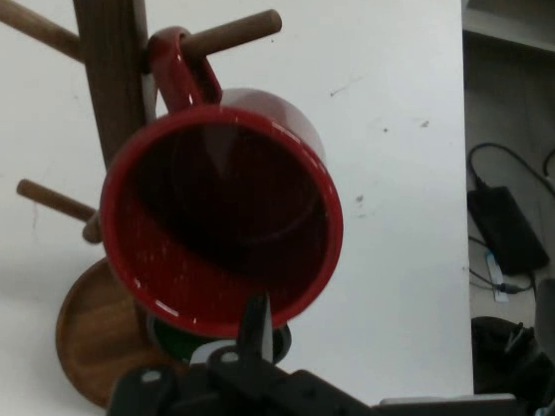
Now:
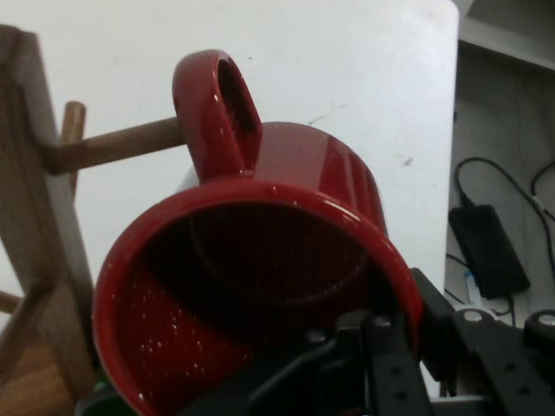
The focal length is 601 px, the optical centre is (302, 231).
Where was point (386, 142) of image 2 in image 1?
[402, 107]
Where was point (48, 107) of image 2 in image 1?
[144, 11]
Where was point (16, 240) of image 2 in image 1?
[112, 138]
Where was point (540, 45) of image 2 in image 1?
[542, 30]
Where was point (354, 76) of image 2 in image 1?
[368, 51]
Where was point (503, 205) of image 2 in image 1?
[517, 186]
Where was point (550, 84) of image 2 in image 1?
out of view
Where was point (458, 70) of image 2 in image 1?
[464, 62]
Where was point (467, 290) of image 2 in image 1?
[489, 269]
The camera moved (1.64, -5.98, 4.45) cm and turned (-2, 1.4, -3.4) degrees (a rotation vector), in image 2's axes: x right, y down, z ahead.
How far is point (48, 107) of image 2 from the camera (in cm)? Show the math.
In image 1: (144, 11)
Lens distortion: small
Corrected for the turn = (144, 11) rotated by (2, -1.4, 3.4) degrees = (140, -24)
Disparity in y = -24 - 107 = -131 px
Pixels from centre = -24 - 231 = -255 px
Depth = (focal length * move down - pixels from centre * move ahead) / disparity = (601 * (-5.98) - (-255) * 4.45) / (-131) = (-3593.98 - (-1134.75)) / (-131) = -2459.23 / (-131) = 18.8 cm
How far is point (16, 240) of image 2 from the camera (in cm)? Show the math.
In image 1: (112, 138)
Lens distortion: small
Corrected for the turn = (112, 138) rotated by (2, -1.4, 3.4) degrees = (101, 104)
Disparity in y = 104 - 240 = -136 px
Pixels from centre = 104 - 231 = -127 px
Depth = (focal length * move down - pixels from centre * move ahead) / disparity = (601 * (-5.98) - (-127) * 4.45) / (-136) = (-3593.98 - (-565.15)) / (-136) = -3028.83 / (-136) = 22.3 cm
